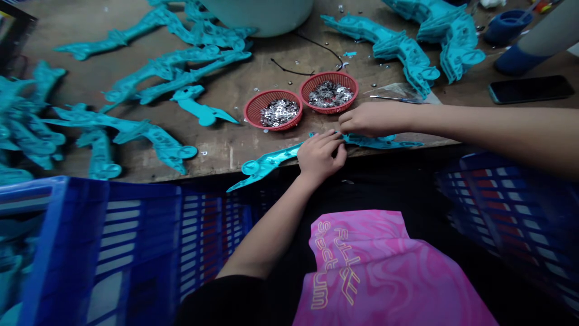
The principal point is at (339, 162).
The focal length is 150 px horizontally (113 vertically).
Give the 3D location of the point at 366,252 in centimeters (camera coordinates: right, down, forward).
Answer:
(3.7, 16.3, 19.9)

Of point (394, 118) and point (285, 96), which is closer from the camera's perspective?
point (394, 118)

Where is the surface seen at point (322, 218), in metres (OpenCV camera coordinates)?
(-0.032, 0.144, 0.278)

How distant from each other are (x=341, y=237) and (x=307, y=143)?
0.229 metres

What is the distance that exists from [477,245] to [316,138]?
533 millimetres

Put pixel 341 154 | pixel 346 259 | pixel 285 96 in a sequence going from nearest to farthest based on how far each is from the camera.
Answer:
pixel 346 259 < pixel 341 154 < pixel 285 96

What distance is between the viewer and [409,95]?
0.365 m

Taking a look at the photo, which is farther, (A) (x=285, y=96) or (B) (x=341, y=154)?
(A) (x=285, y=96)

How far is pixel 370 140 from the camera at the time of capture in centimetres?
33.5

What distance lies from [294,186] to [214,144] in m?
0.273

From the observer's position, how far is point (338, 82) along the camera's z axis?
37.0 centimetres

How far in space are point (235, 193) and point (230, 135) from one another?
35.6 centimetres

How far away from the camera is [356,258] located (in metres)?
0.202

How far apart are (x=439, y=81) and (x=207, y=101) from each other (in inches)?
24.68

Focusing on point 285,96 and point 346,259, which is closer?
point 346,259

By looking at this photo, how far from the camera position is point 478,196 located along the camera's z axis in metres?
0.338

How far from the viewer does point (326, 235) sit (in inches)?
9.36

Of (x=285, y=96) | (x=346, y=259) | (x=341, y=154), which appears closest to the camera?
(x=346, y=259)

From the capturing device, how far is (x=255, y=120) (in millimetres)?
369

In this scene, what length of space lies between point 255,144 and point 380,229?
1.204ft

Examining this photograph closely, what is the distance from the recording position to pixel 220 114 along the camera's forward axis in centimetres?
37.0

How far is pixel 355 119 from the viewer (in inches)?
9.30

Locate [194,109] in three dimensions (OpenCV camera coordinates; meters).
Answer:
(-0.378, -0.180, 0.382)
